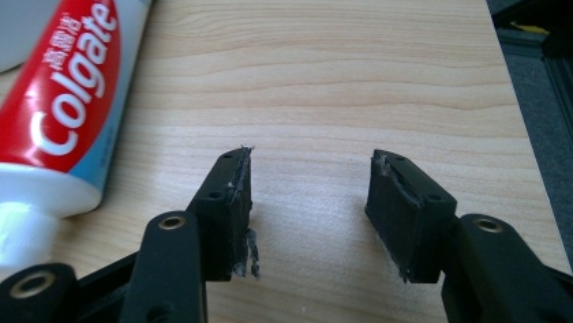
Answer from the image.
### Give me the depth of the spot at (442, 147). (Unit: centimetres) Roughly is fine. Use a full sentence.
The spot at (442, 147) has a depth from the camera of 13cm.

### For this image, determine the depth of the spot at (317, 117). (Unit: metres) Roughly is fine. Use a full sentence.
From the lens, the spot at (317, 117) is about 0.14m away.

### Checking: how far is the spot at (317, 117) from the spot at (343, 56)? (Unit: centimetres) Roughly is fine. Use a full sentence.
The spot at (317, 117) and the spot at (343, 56) sit about 4cm from each other.

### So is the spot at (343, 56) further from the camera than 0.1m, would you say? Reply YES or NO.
YES

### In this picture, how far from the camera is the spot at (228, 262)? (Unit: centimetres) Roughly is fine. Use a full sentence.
Looking through the camera, the spot at (228, 262) is about 7cm away.

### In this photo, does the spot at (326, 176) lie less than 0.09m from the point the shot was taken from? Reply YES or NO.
NO

